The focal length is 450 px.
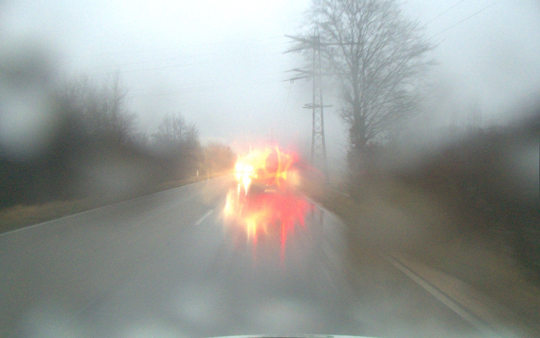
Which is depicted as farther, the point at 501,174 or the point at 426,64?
the point at 426,64

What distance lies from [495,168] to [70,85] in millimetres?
30248

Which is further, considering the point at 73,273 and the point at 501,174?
the point at 501,174

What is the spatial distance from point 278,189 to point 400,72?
11.1 meters

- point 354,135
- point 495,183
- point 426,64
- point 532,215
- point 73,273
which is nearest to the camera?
point 73,273

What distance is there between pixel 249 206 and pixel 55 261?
10387mm

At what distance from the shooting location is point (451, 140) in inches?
524

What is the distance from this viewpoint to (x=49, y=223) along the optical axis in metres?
11.6

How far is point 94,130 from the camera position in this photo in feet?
91.2

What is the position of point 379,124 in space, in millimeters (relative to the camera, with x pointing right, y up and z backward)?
(5784, 2193, -25014)

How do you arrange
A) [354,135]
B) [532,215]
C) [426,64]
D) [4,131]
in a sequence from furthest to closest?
[354,135] → [426,64] → [4,131] → [532,215]

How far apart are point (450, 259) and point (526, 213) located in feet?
6.38

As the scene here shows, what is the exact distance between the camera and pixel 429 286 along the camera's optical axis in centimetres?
603

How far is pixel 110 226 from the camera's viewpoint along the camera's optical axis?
36.4 ft

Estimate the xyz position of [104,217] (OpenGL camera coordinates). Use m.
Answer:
(-4.94, -1.41, -13.20)

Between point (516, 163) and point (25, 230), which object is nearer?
point (516, 163)

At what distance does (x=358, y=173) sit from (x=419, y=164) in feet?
26.9

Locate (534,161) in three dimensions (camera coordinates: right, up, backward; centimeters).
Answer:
(457, 7, -799)

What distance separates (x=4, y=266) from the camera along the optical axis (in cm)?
667

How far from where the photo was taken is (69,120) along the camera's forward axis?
904 inches

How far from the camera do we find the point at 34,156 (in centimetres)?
1927

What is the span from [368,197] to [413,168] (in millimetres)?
5995

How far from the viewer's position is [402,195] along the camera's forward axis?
1647cm
